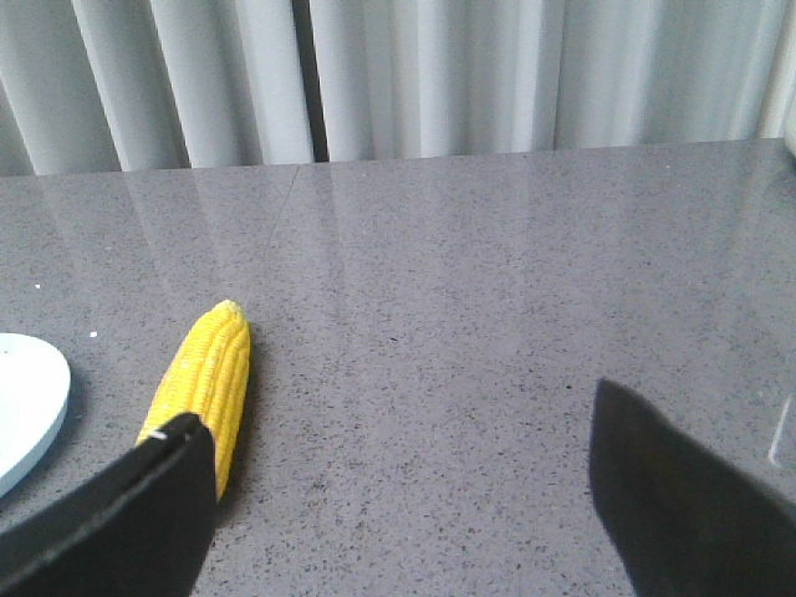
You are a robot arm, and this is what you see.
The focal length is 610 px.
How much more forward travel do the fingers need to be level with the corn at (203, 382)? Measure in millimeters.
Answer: about 209 mm
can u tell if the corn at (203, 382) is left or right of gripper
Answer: left
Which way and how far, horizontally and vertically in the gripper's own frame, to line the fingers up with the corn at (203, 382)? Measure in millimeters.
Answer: 113 mm left, 104 mm down
